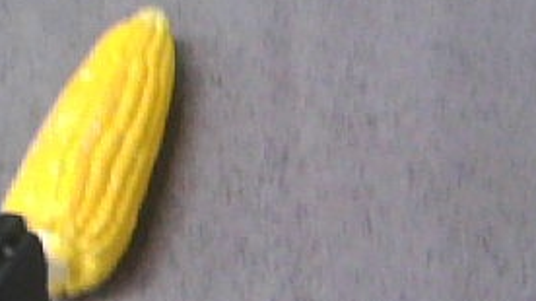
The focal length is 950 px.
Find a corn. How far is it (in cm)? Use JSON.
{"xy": [80, 185], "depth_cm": 36.9}
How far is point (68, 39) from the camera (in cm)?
53.8
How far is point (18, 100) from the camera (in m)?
0.49
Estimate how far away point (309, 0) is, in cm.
56.0
